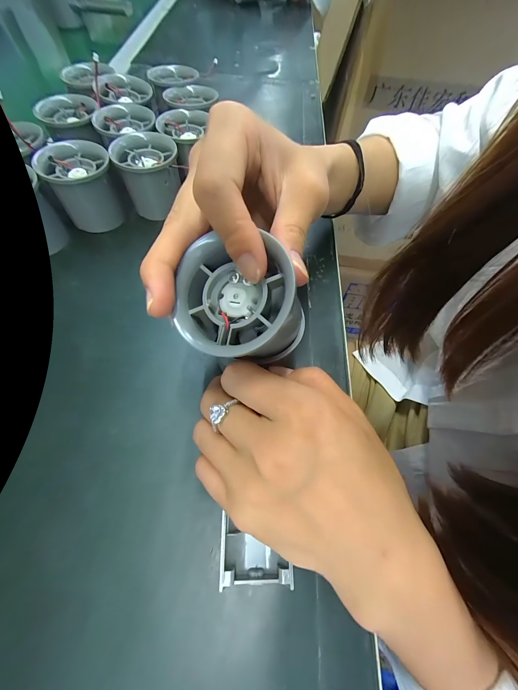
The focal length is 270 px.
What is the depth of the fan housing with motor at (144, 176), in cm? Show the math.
Edges: (149, 131), (149, 220)
Actual size ≈ 8.3 cm
Size in pixels = 220 − 131 = 89 px
Depth = focal length × actual size ÷ size in pixels = 270 × 8.3 ÷ 89 = 25.2 cm
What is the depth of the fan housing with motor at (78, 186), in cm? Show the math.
Edges: (55, 142), (118, 228)
Actual size ≈ 9.5 cm
Size in pixels = √((118 − 55)² + (228 − 142)²) = 107 px
Depth = focal length × actual size ÷ size in pixels = 270 × 9.5 ÷ 107 = 24.0 cm
